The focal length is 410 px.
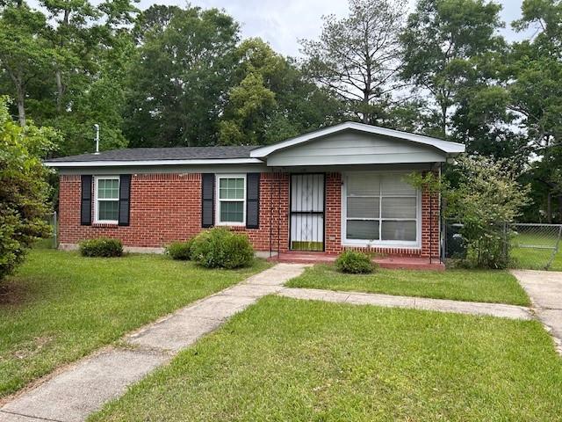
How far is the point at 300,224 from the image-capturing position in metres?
10.8

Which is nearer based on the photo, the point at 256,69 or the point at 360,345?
the point at 360,345

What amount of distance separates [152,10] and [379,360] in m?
40.7

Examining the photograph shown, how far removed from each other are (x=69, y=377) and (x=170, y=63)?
99.6ft

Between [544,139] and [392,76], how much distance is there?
11.0 m

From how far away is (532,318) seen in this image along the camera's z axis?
5.13 m

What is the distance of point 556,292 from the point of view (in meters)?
6.77

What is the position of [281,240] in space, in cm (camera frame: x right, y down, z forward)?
(1, 77, 1074)

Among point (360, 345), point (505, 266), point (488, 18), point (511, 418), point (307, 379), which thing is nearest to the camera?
point (511, 418)

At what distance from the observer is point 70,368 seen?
139 inches

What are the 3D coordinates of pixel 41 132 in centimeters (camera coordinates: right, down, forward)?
(-343, -113, 587)

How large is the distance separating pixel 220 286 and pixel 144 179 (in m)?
5.85

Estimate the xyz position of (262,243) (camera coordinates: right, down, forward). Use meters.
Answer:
(-0.47, 0.86, 10.72)

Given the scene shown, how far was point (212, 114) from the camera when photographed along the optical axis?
101ft

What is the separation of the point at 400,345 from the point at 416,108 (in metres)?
27.0

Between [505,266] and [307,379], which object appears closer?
[307,379]

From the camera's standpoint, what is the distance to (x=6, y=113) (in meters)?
5.39

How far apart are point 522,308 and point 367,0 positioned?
28745mm

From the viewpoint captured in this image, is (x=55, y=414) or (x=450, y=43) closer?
(x=55, y=414)

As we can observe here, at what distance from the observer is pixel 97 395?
305cm

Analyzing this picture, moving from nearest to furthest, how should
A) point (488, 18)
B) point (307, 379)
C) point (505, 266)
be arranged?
point (307, 379) → point (505, 266) → point (488, 18)

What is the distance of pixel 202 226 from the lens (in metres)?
11.1

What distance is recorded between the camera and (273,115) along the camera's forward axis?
2852 centimetres
